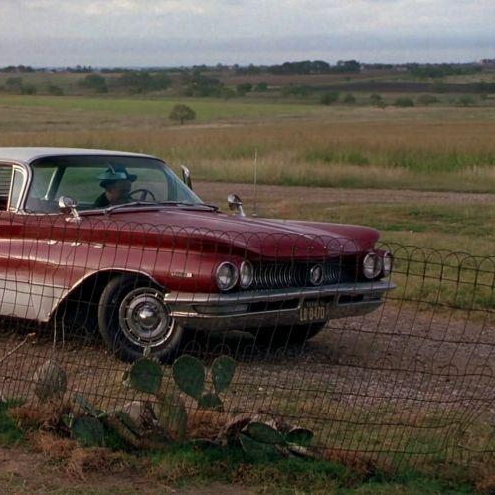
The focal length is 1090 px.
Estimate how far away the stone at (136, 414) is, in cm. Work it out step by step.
Opposite edges: (121, 410), (154, 411)
Actual span: about 16.1 cm
Span in pixels = sqrt((154 - 121)^2 + (411 - 410)^2) = 33 px
Distance = focal length * actual span / span in pixels = 1090 * 16.1 / 33 = 531.8 cm
